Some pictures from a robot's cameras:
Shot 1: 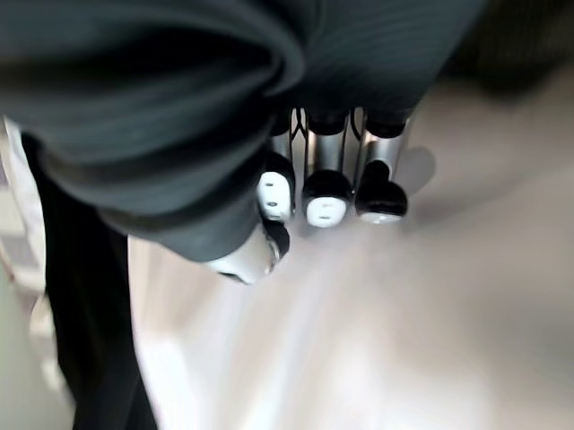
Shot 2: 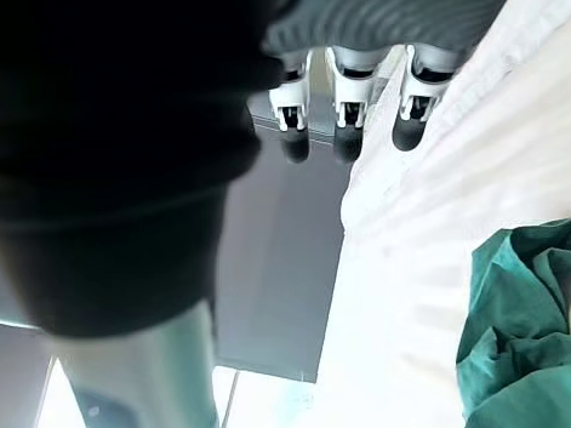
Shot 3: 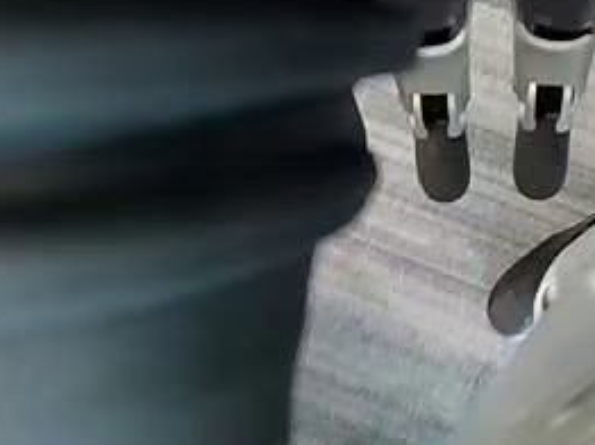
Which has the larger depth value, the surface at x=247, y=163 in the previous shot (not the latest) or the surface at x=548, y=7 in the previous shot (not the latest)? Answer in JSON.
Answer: {"result": "surface at x=548, y=7 in the previous shot (not the latest)"}
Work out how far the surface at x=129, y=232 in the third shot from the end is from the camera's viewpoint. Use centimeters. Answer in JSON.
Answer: {"result_cm": 7.3}
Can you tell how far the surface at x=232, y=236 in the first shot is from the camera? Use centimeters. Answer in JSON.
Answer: {"result_cm": 8.6}
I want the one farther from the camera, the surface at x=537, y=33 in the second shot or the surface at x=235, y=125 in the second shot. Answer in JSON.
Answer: {"result": "surface at x=537, y=33 in the second shot"}
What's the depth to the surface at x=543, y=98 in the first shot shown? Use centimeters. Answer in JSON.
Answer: {"result_cm": 17.1}
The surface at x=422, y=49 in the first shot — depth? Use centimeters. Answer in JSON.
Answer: {"result_cm": 6.7}
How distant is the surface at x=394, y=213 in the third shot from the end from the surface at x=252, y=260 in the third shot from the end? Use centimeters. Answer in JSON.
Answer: {"result_cm": 6.8}
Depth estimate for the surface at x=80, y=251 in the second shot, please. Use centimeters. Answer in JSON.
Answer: {"result_cm": 6.1}
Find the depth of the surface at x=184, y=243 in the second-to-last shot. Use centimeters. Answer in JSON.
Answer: {"result_cm": 6.8}
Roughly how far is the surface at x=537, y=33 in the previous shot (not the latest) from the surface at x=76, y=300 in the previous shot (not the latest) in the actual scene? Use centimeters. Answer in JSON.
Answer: {"result_cm": 40.4}
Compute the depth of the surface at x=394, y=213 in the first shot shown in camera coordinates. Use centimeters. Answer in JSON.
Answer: {"result_cm": 12.4}
